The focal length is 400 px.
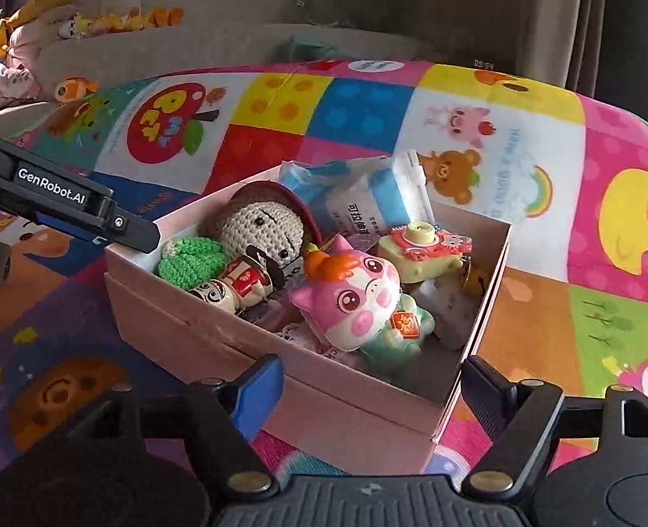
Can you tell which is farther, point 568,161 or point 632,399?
point 568,161

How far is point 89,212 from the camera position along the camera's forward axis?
0.165 meters

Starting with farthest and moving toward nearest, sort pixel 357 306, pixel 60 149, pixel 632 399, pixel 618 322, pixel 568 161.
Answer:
pixel 60 149, pixel 568 161, pixel 618 322, pixel 357 306, pixel 632 399

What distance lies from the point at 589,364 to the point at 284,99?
417 mm

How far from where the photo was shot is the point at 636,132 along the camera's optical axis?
0.358m

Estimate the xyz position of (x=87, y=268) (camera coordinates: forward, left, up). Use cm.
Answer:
(30.8, 20.3, -0.4)

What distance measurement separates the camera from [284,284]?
0.815ft

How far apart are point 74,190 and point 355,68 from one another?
414 mm

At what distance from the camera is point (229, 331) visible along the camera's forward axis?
161mm

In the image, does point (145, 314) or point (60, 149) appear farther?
point (60, 149)

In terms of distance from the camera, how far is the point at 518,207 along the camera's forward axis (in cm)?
37.7

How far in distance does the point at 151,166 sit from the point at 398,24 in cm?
90.8

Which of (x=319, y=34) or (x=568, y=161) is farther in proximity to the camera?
(x=319, y=34)

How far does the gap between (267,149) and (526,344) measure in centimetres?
33.2

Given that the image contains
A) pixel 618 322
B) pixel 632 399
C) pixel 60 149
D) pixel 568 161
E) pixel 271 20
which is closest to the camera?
pixel 632 399

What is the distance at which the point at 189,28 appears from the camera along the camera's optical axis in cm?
114.5

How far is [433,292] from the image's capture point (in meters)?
0.244

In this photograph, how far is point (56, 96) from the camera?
1.265 metres

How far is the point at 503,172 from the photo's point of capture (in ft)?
1.251

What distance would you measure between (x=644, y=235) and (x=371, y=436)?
0.392 metres

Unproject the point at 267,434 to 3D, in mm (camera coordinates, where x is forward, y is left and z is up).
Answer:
(187, 29, -83)

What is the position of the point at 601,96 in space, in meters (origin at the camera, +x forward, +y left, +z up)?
(0.667, -0.576, 0.359)

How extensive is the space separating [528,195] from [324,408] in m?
0.329
